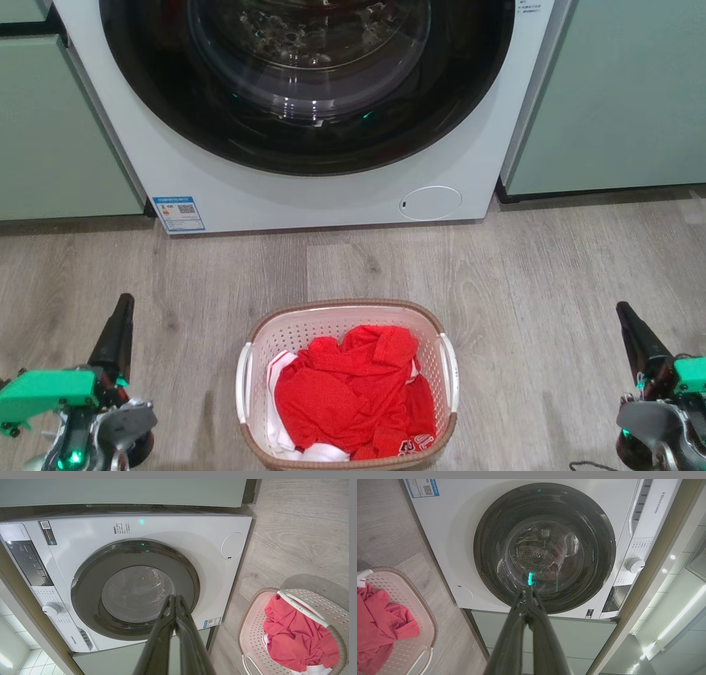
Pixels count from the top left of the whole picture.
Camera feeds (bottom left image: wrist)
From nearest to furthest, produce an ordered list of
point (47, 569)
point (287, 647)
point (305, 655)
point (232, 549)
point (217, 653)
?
point (305, 655), point (287, 647), point (47, 569), point (232, 549), point (217, 653)

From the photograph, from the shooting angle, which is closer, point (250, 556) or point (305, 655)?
point (305, 655)

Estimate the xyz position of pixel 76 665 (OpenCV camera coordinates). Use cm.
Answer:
(-52.4, 48.4, 69.6)

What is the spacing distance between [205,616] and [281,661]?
14.97 inches

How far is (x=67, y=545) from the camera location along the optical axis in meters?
0.414

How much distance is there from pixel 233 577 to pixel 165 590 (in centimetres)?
33.7

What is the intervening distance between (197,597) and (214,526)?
1.004ft

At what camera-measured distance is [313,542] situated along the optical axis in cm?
35.8

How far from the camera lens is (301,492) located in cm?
37.4

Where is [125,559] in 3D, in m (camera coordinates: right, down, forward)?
(-0.164, -0.055, 0.456)

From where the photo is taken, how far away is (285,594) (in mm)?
305

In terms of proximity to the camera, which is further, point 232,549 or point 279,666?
point 232,549

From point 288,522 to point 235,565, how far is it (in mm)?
250

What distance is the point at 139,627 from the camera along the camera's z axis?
633 mm

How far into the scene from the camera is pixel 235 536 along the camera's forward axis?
54.2cm

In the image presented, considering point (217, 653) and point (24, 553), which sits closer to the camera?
point (24, 553)

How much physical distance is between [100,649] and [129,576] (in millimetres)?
436

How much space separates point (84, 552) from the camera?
432 millimetres

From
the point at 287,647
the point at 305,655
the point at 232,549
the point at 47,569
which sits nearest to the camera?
the point at 305,655

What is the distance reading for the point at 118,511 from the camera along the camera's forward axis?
17.32 inches

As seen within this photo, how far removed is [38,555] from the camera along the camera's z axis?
16.02 inches

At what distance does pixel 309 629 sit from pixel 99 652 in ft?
2.809

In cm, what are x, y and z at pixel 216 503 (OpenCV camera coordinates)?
(15.1, -26.0, 47.3)
